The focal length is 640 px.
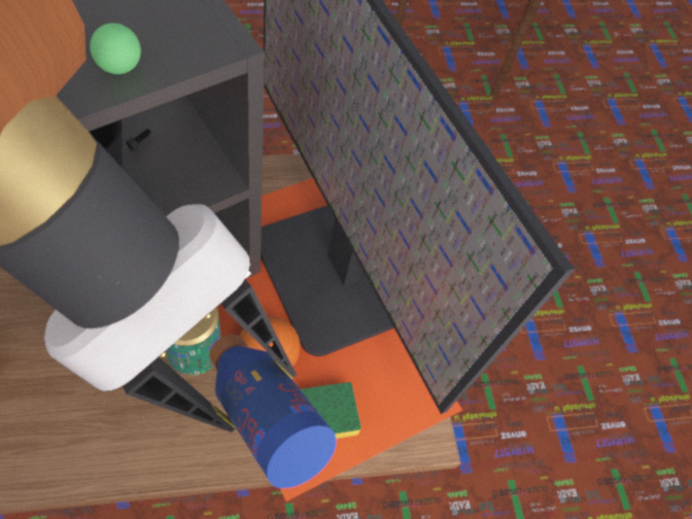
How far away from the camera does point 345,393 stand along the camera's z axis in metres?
0.808

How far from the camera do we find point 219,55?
0.556 meters

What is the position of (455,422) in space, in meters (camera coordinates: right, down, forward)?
(0.272, 0.405, 1.594)

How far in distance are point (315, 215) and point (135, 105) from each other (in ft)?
1.505

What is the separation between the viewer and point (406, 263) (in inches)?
25.76

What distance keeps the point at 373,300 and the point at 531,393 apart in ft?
3.024

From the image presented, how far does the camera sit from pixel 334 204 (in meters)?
0.798

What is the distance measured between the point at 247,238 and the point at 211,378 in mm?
189

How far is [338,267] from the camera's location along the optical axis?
2.951 feet

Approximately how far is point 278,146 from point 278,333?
4.129 feet

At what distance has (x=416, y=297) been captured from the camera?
2.160 feet

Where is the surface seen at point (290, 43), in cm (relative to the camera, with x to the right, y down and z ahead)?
(-6.6, -25.6, 75.4)

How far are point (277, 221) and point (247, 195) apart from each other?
215mm

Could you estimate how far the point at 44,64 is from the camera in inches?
9.99

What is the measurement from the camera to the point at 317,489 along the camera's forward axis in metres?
1.471

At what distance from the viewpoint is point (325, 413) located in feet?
2.599

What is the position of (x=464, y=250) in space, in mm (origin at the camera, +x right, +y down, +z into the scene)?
(99, -7, 536)
